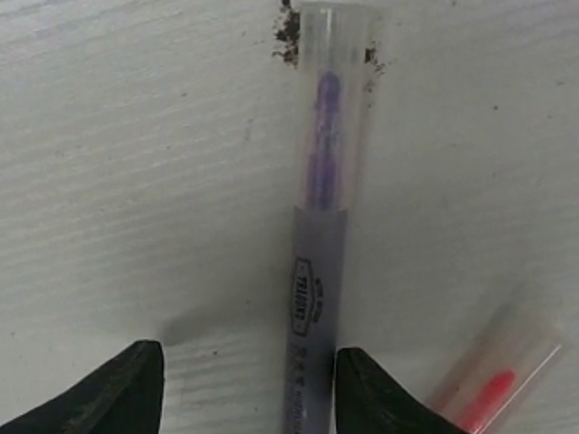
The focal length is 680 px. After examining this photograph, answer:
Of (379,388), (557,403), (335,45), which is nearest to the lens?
(379,388)

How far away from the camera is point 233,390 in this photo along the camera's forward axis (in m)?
0.15

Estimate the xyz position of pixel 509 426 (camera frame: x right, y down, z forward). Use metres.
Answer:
(0.052, 0.049, 0.156)

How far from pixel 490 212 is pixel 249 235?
1.98 inches

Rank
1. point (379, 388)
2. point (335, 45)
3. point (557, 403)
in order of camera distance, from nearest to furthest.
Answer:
point (379, 388) < point (335, 45) < point (557, 403)

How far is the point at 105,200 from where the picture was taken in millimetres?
141

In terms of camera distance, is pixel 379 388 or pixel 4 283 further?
pixel 4 283

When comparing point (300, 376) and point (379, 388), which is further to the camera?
point (300, 376)

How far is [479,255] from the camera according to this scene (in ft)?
0.47

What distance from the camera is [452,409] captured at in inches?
6.08

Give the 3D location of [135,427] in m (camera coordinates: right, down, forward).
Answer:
(-0.027, 0.038, 0.116)

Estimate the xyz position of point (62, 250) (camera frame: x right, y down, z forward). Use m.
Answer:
(-0.049, 0.007, 0.145)

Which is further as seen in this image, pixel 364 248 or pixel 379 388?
pixel 364 248

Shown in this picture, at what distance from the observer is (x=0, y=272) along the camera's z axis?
0.479 feet

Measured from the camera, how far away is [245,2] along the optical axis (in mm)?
130

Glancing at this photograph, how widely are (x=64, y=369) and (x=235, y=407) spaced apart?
0.04 m

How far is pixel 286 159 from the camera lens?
13.8 cm

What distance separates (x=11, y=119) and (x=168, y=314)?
52 mm

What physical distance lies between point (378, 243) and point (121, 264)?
5.5 cm

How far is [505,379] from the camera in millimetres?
152

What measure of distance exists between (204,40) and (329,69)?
25 millimetres

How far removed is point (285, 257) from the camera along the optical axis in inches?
5.69

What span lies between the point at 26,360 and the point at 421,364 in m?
0.09
